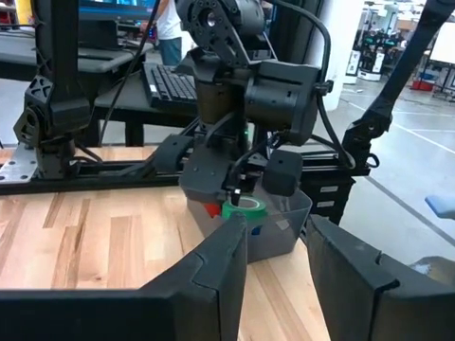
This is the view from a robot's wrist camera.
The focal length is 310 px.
The small green tape roll sits 0.301 metres from the gripper's fingertips.
